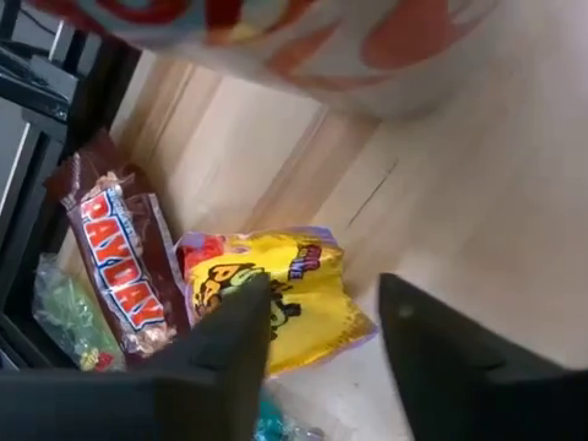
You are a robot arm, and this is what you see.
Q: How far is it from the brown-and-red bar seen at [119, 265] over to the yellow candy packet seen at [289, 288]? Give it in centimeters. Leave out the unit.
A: 8.4
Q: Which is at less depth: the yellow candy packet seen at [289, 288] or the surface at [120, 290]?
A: yellow candy packet seen at [289, 288]
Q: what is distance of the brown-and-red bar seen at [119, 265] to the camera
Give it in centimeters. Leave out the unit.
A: 15.5
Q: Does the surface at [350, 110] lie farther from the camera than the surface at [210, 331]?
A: Yes.
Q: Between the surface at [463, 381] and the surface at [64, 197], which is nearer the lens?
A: surface at [463, 381]
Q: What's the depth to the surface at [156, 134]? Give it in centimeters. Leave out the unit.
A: 14.3
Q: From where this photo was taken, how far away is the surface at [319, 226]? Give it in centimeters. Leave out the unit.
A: 12.8
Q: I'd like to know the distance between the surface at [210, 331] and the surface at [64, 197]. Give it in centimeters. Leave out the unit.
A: 12.1
